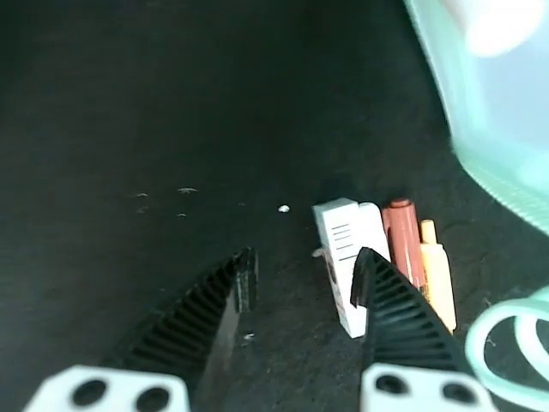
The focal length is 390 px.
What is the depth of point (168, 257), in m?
0.189
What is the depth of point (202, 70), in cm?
18.5
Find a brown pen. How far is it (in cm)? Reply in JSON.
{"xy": [401, 225], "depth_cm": 19.6}
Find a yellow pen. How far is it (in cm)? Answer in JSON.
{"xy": [437, 270], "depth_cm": 20.0}
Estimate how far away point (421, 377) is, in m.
0.076
